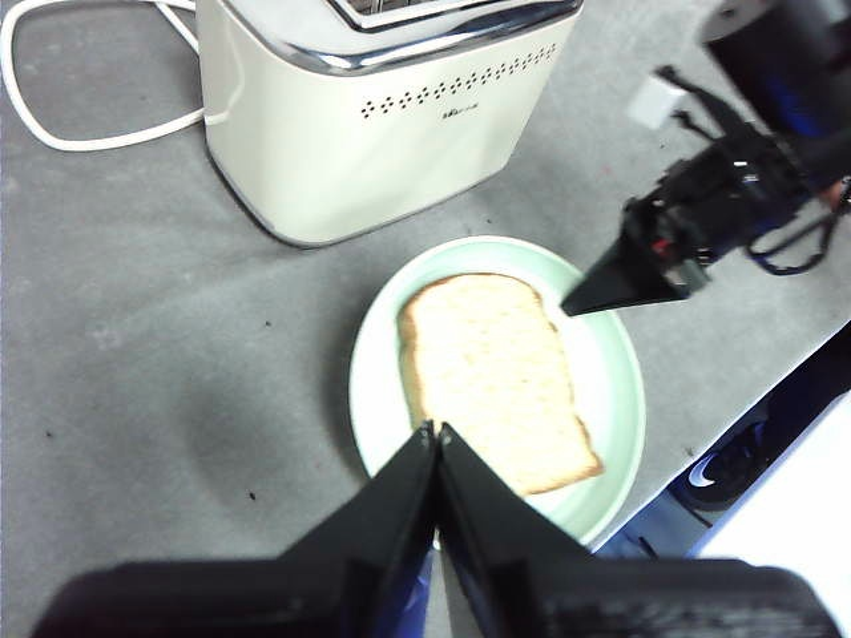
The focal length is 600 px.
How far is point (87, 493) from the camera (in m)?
0.35
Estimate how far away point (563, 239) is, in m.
0.54
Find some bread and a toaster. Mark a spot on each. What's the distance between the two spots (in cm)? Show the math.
Bread: pixel (492, 374), depth ≈ 40.4 cm
Toaster: pixel (374, 120), depth ≈ 36.8 cm
Difference across the image ≈ 17.5 cm
Depth difference = 40.4 - 36.8 = 3.6 cm
Distance = sqrt(difference across the image^2 + depth difference^2) = sqrt(17.5^2 + 3.6^2) = 17.9 cm
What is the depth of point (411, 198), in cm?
47.6
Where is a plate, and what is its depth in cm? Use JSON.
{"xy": [370, 400], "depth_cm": 38.7}
